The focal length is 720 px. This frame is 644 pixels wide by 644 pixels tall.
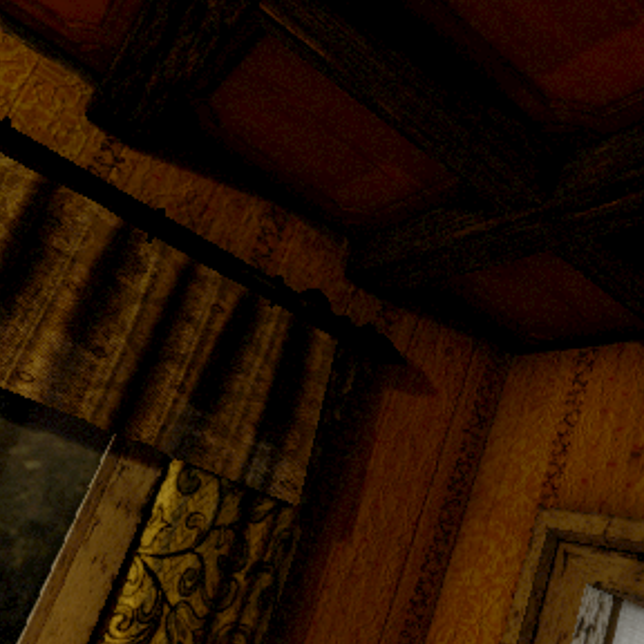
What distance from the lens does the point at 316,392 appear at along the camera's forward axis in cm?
198

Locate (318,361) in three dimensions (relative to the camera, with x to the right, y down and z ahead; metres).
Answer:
(0.00, 0.12, 2.01)

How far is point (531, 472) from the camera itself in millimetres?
2262

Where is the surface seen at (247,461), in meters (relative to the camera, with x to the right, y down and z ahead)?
(-0.19, 0.37, 1.86)

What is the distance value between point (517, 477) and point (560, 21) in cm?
149

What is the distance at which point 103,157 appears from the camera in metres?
2.02

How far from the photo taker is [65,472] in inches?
75.5

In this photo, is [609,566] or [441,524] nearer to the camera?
[609,566]

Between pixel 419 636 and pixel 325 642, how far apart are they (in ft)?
1.18

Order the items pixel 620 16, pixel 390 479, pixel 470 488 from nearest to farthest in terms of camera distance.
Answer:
pixel 620 16 → pixel 390 479 → pixel 470 488

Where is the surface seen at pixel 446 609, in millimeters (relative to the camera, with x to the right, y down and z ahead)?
(418, 966, 2288)

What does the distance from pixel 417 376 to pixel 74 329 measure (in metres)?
1.15

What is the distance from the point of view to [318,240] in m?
2.30

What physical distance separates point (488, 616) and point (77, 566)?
1208 mm

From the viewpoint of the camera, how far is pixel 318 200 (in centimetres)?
220

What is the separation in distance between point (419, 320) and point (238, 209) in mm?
717

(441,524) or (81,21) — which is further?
(441,524)

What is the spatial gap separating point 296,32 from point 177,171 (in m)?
0.80

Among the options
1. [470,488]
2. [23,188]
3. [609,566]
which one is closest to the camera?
[23,188]

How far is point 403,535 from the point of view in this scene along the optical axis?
90.9 inches

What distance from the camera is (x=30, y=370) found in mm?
1667

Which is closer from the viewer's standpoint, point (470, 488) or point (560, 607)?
point (560, 607)

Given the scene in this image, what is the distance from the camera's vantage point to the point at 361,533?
7.34ft
